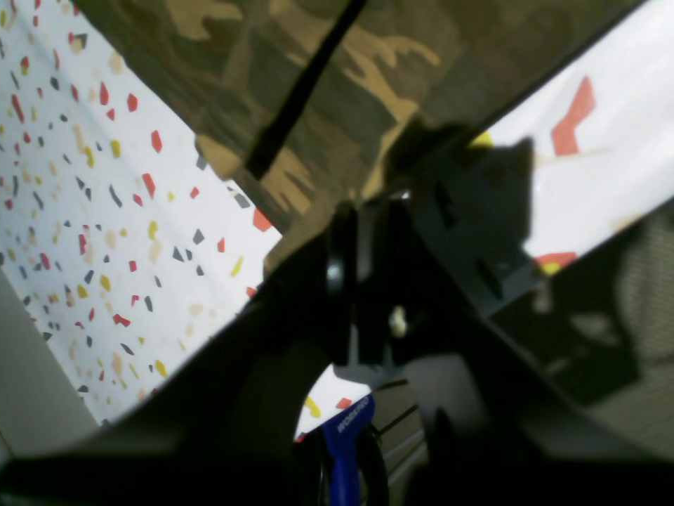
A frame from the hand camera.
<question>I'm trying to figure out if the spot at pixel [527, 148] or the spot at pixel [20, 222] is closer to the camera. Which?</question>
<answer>the spot at pixel [527, 148]</answer>
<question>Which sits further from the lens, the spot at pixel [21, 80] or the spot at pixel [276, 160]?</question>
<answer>the spot at pixel [21, 80]</answer>
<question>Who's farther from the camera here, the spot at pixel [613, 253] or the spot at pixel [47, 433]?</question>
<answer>the spot at pixel [613, 253]</answer>
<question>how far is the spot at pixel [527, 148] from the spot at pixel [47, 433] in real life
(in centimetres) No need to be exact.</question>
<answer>approx. 49 centimetres</answer>
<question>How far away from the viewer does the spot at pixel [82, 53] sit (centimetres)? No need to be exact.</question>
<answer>approx. 22 centimetres</answer>
